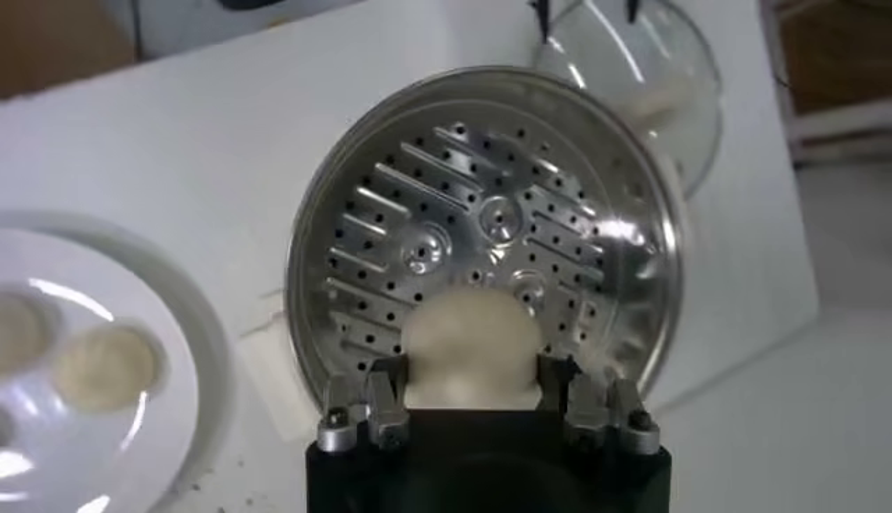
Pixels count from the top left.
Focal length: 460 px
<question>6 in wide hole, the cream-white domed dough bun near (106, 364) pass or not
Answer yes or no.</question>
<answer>Yes</answer>
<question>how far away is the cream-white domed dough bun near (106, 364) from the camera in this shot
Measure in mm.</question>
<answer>437</answer>
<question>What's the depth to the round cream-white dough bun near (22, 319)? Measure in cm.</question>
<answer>41.0</answer>
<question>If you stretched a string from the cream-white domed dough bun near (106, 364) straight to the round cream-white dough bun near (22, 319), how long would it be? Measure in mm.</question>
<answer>77</answer>
